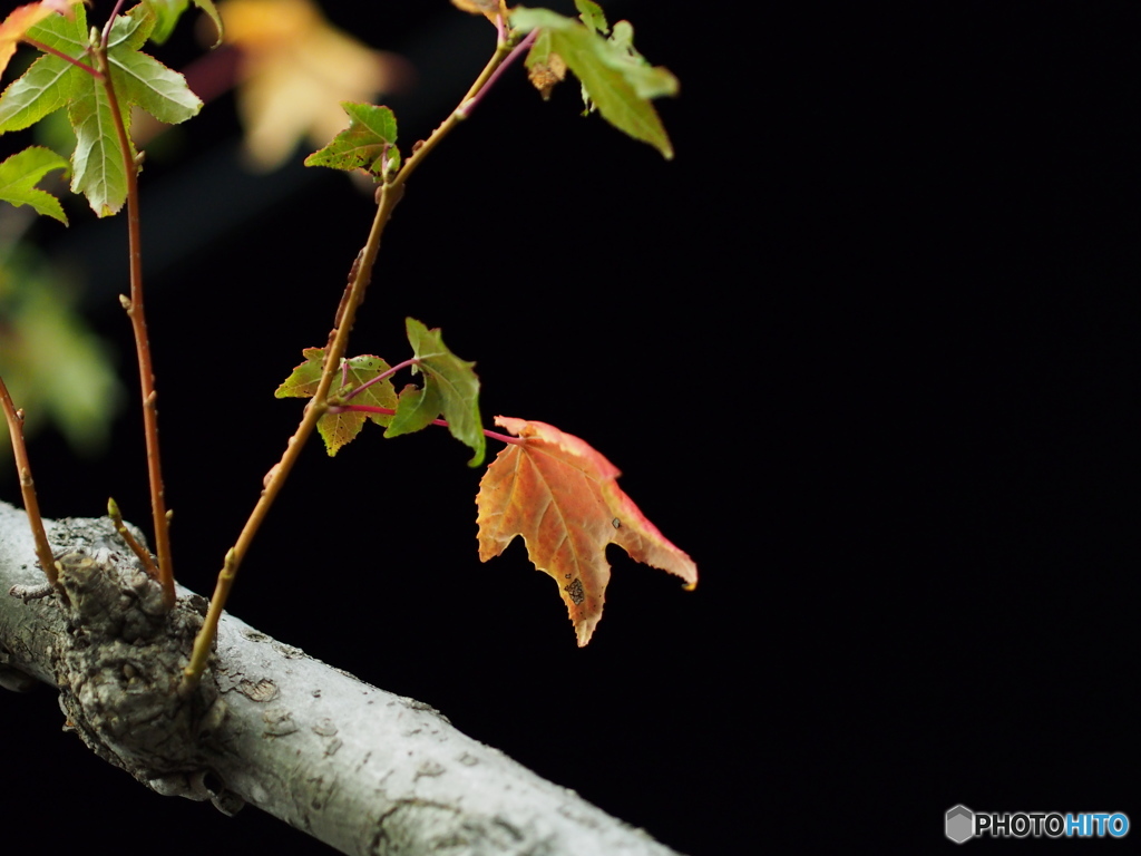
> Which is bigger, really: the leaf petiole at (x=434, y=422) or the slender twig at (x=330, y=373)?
slender twig
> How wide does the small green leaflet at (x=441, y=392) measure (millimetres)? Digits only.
22
